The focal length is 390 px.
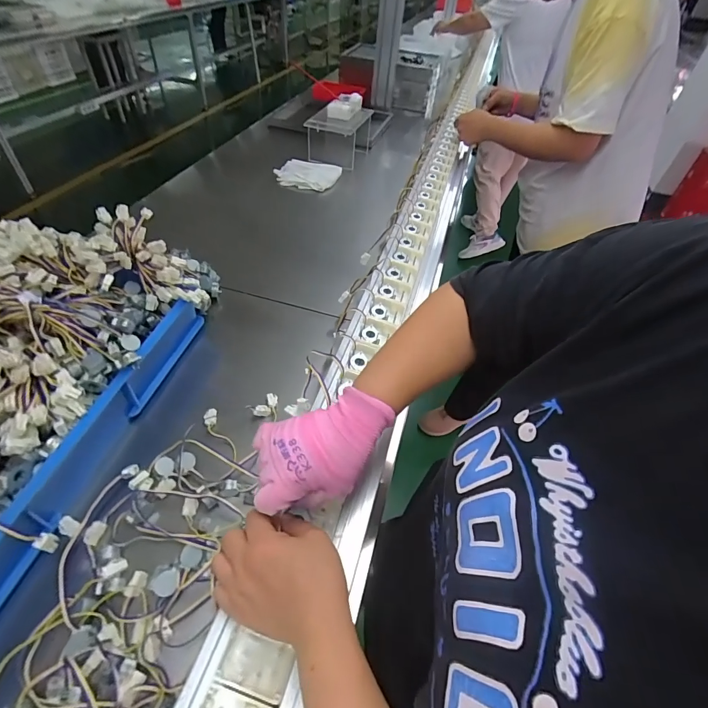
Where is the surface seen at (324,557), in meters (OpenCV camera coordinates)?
(-0.022, 0.153, 0.296)

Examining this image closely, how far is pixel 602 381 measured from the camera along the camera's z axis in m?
0.221

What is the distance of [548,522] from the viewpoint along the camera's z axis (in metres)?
0.207

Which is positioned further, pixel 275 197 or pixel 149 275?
pixel 275 197

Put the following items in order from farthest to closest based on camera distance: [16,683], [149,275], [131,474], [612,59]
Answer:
[612,59], [149,275], [131,474], [16,683]

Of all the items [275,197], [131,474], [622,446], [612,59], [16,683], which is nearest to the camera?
[622,446]

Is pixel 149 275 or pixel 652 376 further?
pixel 149 275

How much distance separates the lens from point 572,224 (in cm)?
104.4

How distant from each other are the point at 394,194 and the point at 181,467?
115.8 cm

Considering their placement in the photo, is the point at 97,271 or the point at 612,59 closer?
the point at 97,271

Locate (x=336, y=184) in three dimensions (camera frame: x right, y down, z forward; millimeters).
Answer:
(-52, -512, 1149)

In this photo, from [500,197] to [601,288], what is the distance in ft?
7.341

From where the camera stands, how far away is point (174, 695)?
0.383 meters

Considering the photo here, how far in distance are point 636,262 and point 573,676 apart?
214 mm

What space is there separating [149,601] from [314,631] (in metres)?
0.255

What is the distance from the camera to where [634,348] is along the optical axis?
8.40 inches

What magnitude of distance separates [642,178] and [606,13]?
0.427 metres

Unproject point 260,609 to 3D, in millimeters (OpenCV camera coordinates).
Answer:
(-69, 189, 292)

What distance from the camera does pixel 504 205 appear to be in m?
2.227

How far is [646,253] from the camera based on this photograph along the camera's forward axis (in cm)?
22.8

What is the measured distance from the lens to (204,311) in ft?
2.370

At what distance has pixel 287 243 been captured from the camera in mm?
1523

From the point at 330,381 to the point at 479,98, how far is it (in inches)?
41.45
